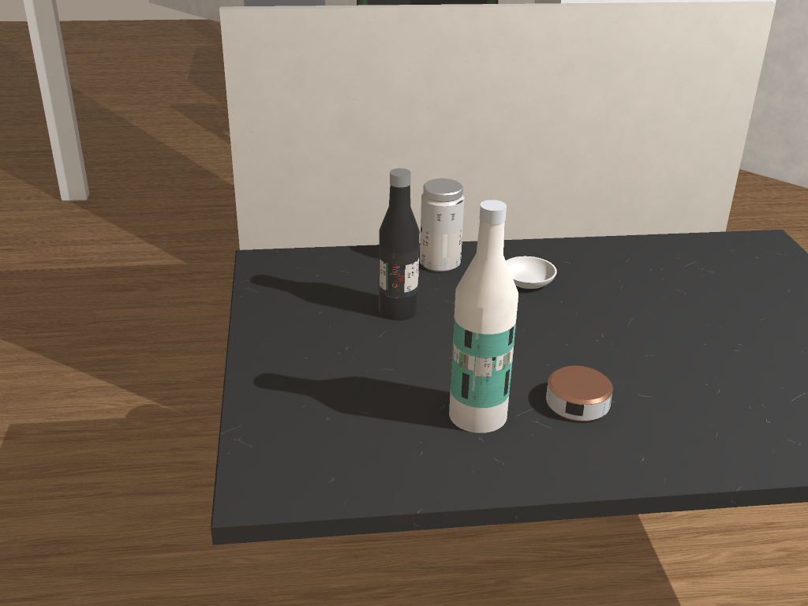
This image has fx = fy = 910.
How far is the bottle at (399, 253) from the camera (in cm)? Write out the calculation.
Actual span ≈ 23.6 cm
Endpoints: (399, 168), (399, 319)
Span in pixels = 319 - 168 = 151 px
Distance from the camera = focal length · actual span / span in pixels = 910 · 23.6 / 151 = 142.2 cm
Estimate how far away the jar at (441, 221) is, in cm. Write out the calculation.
Actual span ≈ 15.4 cm
Endpoints: (440, 271), (443, 178)
Span in pixels = √((443 - 440)² + (271 - 178)²) = 93 px
Distance from the camera = focal length · actual span / span in pixels = 910 · 15.4 / 93 = 150.7 cm
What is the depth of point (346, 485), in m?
1.07
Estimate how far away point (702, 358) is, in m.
1.32
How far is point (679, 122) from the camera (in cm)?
180.3
